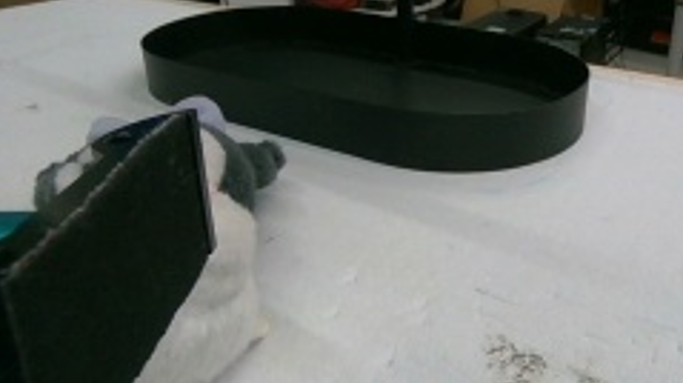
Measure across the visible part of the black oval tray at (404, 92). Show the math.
Actual size ≈ 25.2 cm
Edges: (144, 55), (580, 118)
Apparent size = √((580 - 144)² + (118 - 55)²) = 441 px
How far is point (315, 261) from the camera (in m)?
0.227
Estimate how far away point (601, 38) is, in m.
1.988
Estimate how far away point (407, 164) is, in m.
0.297
